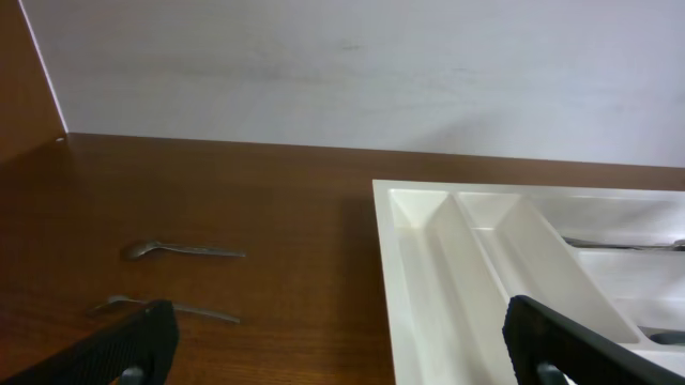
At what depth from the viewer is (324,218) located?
431mm

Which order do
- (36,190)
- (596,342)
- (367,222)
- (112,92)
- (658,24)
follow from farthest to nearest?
(112,92) > (658,24) > (36,190) > (367,222) > (596,342)

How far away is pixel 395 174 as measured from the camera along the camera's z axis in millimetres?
543

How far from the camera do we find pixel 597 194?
0.39m

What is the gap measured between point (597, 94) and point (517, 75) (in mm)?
137

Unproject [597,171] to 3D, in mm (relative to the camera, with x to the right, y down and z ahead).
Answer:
(426, -37, 578)

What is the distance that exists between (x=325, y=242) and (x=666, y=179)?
1.895ft

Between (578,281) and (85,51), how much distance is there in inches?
29.98

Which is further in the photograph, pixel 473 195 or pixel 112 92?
pixel 112 92

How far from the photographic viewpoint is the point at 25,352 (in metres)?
0.26

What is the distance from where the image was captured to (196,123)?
0.63m

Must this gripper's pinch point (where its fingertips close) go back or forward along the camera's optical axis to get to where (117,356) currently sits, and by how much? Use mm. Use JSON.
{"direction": "back", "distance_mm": 24}

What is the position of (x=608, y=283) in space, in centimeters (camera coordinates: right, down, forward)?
(26.2, 9.0, 34.1)

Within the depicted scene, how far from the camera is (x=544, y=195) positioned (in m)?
0.39

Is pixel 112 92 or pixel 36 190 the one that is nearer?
pixel 36 190

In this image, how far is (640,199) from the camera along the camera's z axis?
1.272 ft

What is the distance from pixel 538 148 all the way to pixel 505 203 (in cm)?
28.3

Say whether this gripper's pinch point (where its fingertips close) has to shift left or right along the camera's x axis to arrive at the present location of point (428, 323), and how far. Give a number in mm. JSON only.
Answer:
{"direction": "right", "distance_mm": 74}

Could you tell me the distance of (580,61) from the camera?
53.7 centimetres

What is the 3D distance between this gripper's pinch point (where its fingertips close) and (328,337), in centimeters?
20.6

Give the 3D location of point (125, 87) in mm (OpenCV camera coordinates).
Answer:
(-381, -186, 601)

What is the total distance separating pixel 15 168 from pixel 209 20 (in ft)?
1.22

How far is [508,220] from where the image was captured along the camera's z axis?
40.0 cm

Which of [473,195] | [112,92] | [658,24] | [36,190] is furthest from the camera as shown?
[112,92]

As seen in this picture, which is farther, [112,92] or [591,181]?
[112,92]

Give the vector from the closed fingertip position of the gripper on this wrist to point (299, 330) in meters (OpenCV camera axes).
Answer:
(-0.036, 0.080, 0.192)

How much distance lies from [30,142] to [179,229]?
40.0cm
